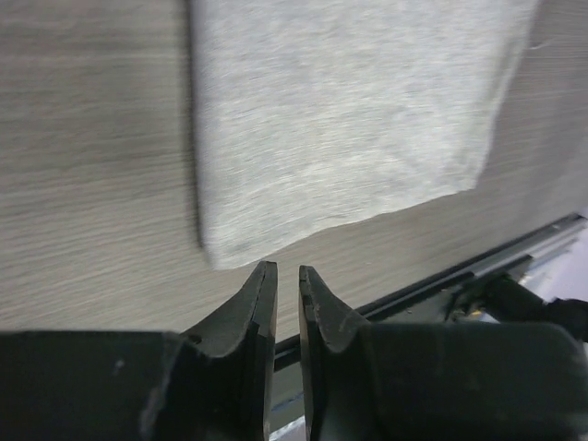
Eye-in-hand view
> Is pixel 532,280 farther from the camera than pixel 499,193, or is it the other way around?
A) pixel 532,280
B) pixel 499,193
A
> Find the depth of pixel 337,180.
A) 0.389m
B) 0.632m
C) 0.239m
C
> I want to know how far pixel 454,298 is from the camera.
A) 0.476m
B) 0.779m
A
> distance camera pixel 210,259
A) 0.218m
B) 1.033m
C) 0.475m
D) 2.248m
A
